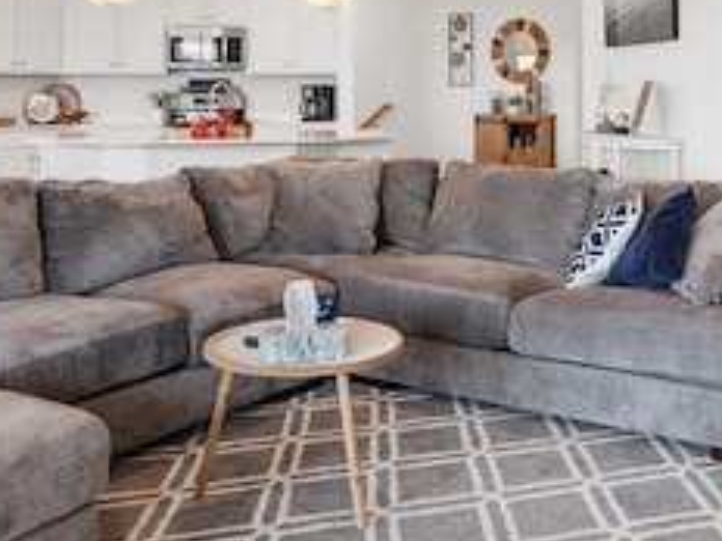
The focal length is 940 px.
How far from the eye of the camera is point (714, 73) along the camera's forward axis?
184 inches

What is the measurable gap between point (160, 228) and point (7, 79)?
16.7 feet

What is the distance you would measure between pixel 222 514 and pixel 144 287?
114 cm

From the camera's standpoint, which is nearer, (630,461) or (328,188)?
(630,461)

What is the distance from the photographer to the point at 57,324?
305 centimetres

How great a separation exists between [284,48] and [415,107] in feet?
6.33

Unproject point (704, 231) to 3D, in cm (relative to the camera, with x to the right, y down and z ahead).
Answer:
(125, -15, 336)

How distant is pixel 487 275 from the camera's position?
3.72 m

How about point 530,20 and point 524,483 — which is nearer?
point 524,483

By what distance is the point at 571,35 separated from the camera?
8994 mm

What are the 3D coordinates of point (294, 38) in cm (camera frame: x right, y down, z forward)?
(-61, -217, 852)

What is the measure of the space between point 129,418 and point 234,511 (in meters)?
0.56

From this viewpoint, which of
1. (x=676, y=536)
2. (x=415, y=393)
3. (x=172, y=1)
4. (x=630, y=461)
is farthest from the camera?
(x=172, y=1)

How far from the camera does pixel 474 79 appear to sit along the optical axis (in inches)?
379

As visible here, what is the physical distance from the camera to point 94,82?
8605 millimetres

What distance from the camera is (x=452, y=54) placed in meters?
9.67

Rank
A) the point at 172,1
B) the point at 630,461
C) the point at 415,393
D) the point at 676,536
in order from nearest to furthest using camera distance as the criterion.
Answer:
1. the point at 676,536
2. the point at 630,461
3. the point at 415,393
4. the point at 172,1

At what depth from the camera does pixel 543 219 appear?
404 centimetres

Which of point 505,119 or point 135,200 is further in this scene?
point 505,119

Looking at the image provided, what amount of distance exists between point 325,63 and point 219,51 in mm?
978

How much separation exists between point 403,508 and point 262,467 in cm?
53

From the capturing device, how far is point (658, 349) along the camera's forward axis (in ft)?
10.2

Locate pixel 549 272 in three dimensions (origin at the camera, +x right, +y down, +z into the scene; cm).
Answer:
(79, -1, 393)
